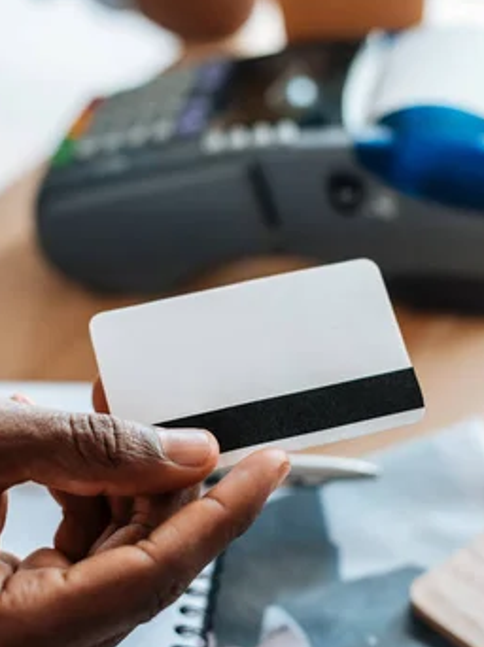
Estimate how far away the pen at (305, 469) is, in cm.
62.7
